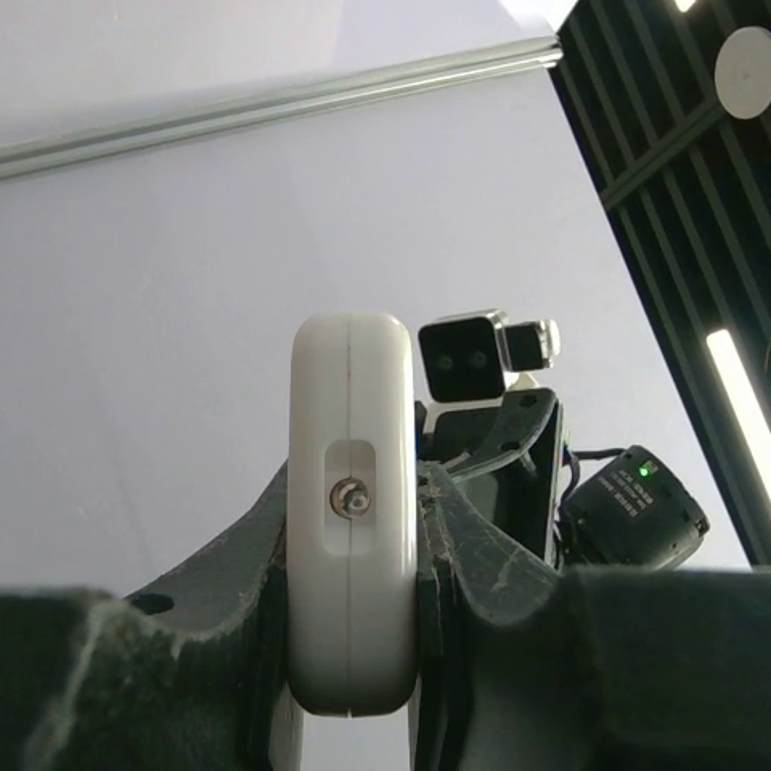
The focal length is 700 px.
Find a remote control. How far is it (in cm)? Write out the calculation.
Pixel: (350, 420)
Edges: (350, 312), (350, 717)
Apparent span = 717 - 312 = 405 px
True span ≈ 5.2 cm
Distance = focal length × true span / apparent span = 700 × 5.2 / 405 = 9.0 cm
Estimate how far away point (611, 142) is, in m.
2.752
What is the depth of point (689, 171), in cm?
248.0
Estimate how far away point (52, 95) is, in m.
0.759
